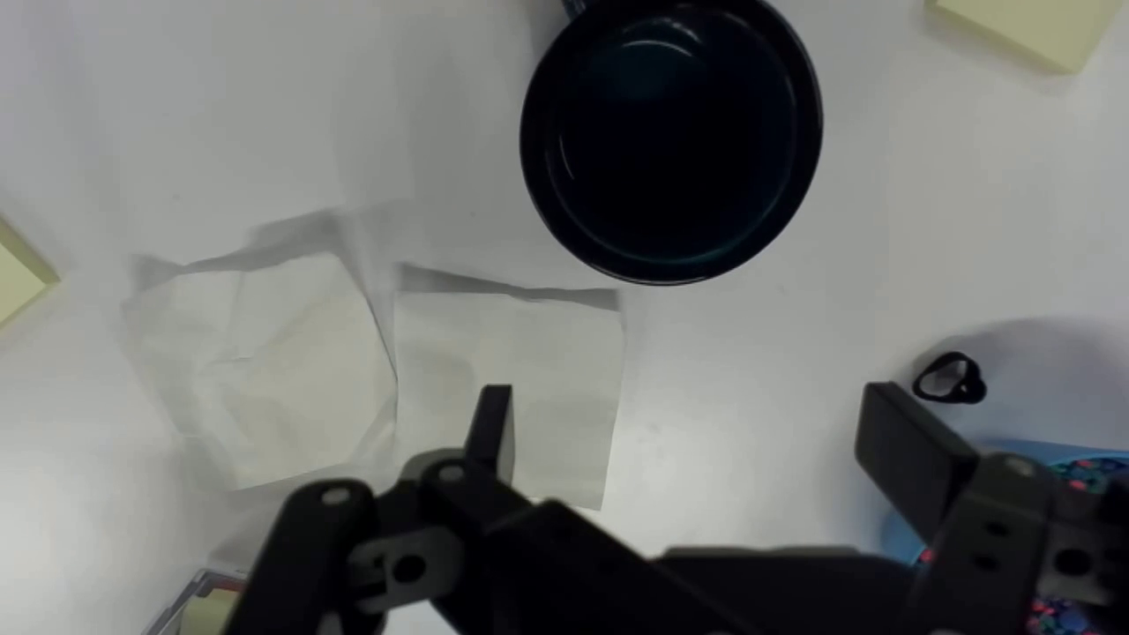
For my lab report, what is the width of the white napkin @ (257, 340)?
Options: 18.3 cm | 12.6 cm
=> 12.6 cm
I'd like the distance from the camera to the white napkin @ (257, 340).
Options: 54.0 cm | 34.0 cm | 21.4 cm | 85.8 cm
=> 34.0 cm
